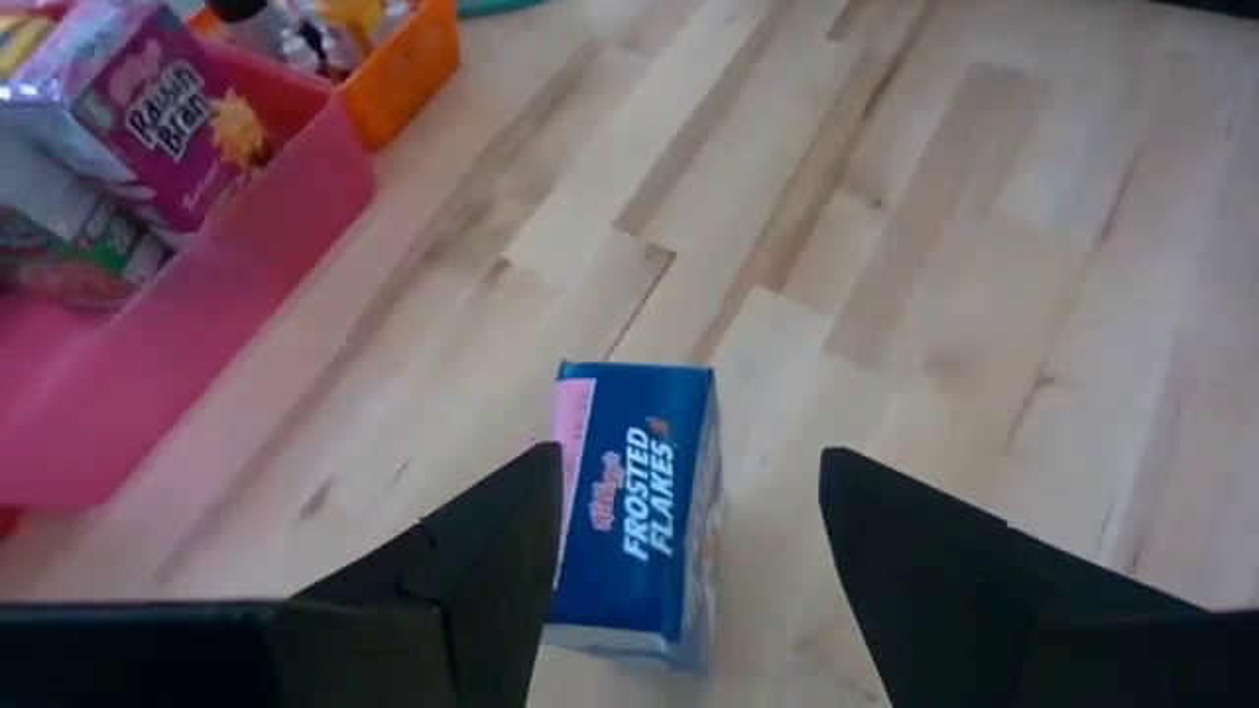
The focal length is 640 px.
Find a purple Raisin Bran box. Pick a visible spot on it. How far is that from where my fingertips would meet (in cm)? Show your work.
Where the fingertips would meet: at (694, 471), depth ≈ 11.0 cm
Purple Raisin Bran box: at (120, 89), depth ≈ 28.1 cm
Ahead = object depth - fingertip depth = 28.1 - 11.0 = 17.1 cm
Right of the fingertips ≈ -24.0 cm
Down from the fingertips ≈ -14.0 cm
Distance = sqrt(ahead^2 + right^2 + down^2) = sqrt(17.1^2 + (-24.0)^2 + (-14.0)^2) = 32.6 cm
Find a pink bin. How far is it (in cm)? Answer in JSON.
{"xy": [107, 372], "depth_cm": 28.4}
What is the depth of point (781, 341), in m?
0.30
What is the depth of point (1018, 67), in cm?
36.5
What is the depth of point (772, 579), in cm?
25.7
